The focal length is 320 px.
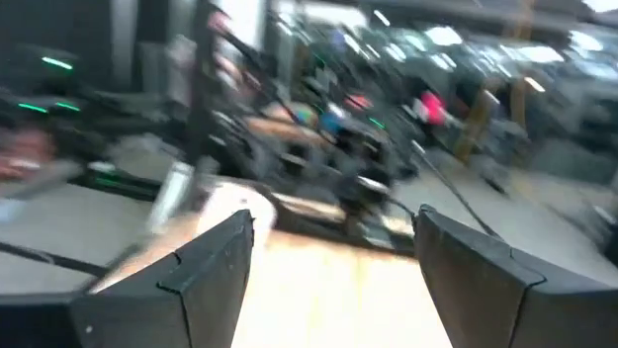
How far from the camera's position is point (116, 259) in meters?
0.513

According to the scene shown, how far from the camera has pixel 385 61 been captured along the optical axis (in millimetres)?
3723

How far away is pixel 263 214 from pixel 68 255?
329 millimetres

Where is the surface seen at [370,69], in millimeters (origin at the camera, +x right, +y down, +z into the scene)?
(680, -1156, 3571)

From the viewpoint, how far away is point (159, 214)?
0.624m

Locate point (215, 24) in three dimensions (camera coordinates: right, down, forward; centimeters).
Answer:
(-17.5, -27.9, 59.6)

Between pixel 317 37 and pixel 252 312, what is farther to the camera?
pixel 317 37

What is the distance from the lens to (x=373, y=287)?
569 millimetres

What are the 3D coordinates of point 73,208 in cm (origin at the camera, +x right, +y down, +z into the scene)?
(-46.8, 6.8, 63.6)

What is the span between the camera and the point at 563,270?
0.063 meters

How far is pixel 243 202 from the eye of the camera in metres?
0.445

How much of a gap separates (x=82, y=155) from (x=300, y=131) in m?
1.076

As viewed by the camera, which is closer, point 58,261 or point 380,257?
point 58,261

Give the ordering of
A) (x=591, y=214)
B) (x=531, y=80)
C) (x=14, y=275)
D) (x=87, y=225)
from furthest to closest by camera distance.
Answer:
(x=531, y=80) → (x=591, y=214) → (x=87, y=225) → (x=14, y=275)

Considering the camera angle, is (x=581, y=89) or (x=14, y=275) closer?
(x=14, y=275)

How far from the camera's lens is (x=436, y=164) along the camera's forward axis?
4088 mm

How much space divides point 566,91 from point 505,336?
5067mm

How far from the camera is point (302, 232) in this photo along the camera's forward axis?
2.276 feet

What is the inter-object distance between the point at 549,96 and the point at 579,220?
5.134 ft

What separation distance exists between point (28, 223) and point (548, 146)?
503.1cm

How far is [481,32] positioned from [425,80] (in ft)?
2.770

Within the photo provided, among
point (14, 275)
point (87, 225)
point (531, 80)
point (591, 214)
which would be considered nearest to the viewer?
point (14, 275)

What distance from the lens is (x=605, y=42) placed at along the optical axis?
3783 mm
